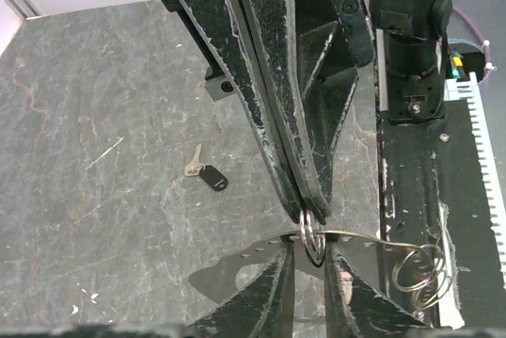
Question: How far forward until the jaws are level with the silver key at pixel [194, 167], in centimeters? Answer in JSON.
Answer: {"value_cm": 29.7}

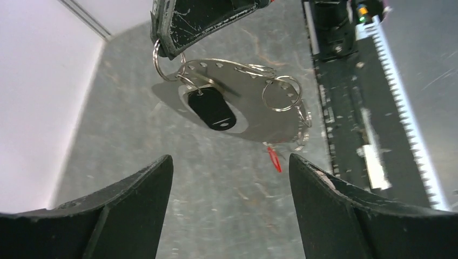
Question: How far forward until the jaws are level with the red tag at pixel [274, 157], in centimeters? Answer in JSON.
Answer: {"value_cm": 15.2}

